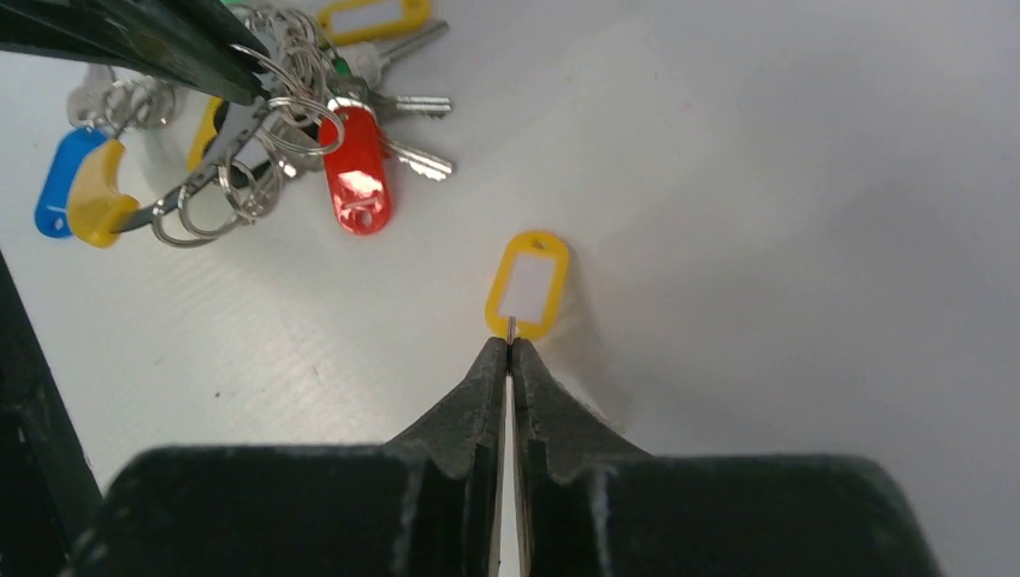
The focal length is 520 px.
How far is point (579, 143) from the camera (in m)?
0.194
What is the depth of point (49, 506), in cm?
20.0
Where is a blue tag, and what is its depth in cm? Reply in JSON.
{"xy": [55, 180], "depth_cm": 20.6}
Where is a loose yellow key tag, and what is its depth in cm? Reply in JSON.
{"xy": [527, 285], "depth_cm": 17.4}
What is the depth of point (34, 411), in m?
0.212
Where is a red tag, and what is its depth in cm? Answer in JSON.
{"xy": [359, 170], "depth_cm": 18.6}
